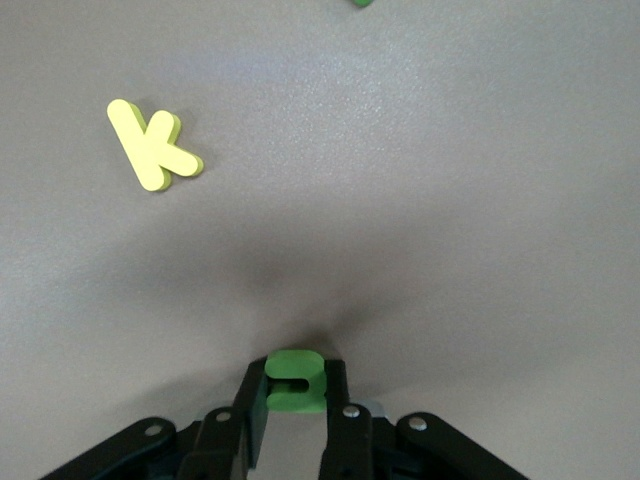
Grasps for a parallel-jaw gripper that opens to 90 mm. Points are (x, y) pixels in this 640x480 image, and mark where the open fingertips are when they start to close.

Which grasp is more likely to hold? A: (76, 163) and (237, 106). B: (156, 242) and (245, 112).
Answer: A

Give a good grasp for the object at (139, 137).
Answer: [[105, 165], [212, 114]]

